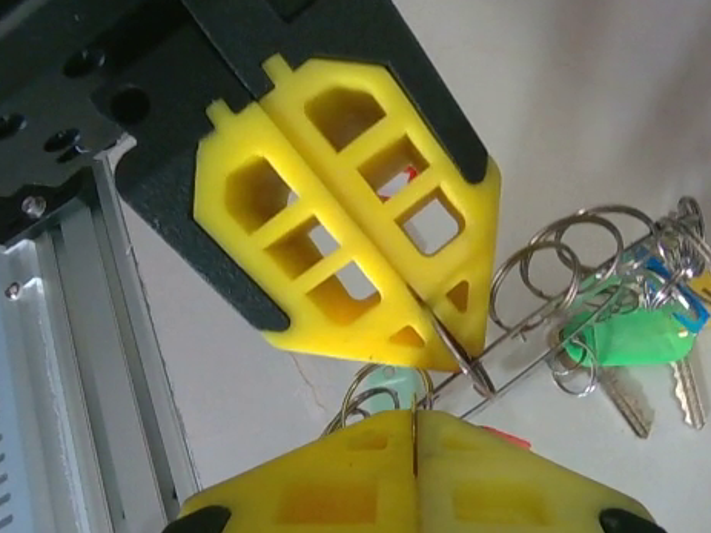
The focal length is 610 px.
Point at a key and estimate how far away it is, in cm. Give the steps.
Location: (684, 380)
Opposite edges: (678, 362), (697, 428)
Apparent size = √((697 - 678)² + (428 - 362)²) = 69 px
Actual size ≈ 2.5 cm
Distance from the camera = focal length × actual size / apparent size = 610 × 2.5 / 69 = 22.1 cm
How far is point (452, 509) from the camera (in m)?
0.07
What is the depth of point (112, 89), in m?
0.10
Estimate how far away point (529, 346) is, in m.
0.25
